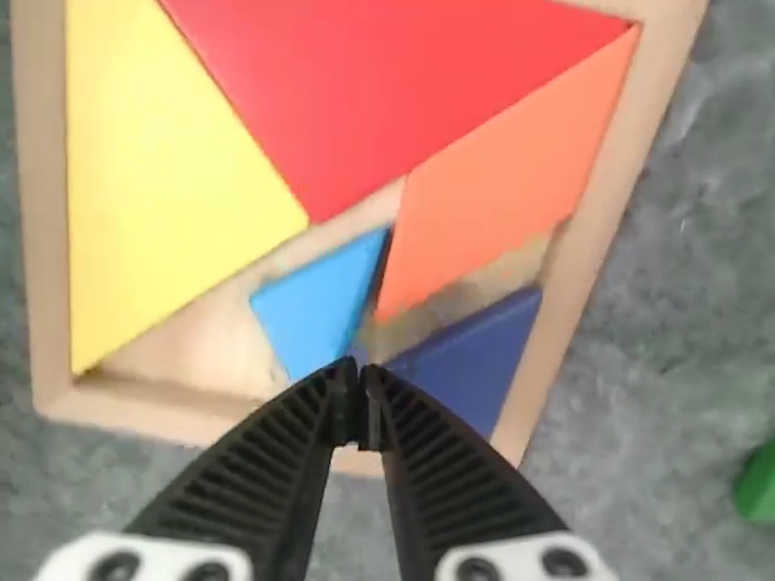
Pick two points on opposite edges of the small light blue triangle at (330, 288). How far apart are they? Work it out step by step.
Physical span ≈ 2.0 cm
Edges: (316, 260), (355, 335)
Span in pixels = √((355 − 316)² + (335 − 260)²) = 85 px
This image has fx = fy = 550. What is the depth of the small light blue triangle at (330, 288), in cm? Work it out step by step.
Depth = focal length × physical span ÷ span in pixels = 550 × 2.0 ÷ 85 = 12.9 cm
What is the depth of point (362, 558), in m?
0.17
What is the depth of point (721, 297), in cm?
13.4
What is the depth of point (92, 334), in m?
0.13
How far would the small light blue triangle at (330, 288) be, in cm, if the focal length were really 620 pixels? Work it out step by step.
Depth = focal length × physical span ÷ span in pixels = 620 × 2.0 ÷ 85 = 14.6 cm
